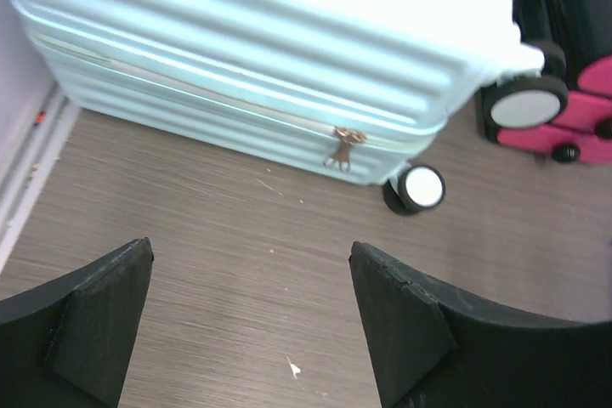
Which edge of the image, right or left, should be trimmed inward to remove the luggage at (320, 85) while keeping the caster wheel at (523, 104)?
[A] right
[B] left
B
In a mirror-image copy of the picture, is the luggage at (320, 85) farther left than the caster wheel at (523, 104)?
[A] yes
[B] no
B
